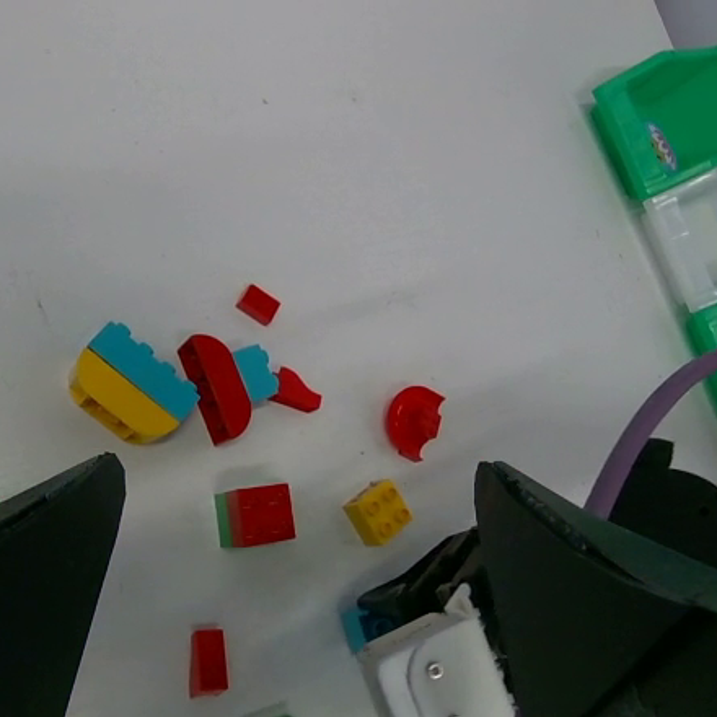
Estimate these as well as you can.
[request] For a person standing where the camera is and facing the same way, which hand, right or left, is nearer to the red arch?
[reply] left
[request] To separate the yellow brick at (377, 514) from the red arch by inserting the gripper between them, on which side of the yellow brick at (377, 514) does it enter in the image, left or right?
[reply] left
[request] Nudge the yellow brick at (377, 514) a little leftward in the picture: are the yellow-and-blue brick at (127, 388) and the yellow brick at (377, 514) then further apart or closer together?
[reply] closer together
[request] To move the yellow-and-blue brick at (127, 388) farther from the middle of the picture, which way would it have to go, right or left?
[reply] left
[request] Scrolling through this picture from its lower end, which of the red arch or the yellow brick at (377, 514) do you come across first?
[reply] the yellow brick
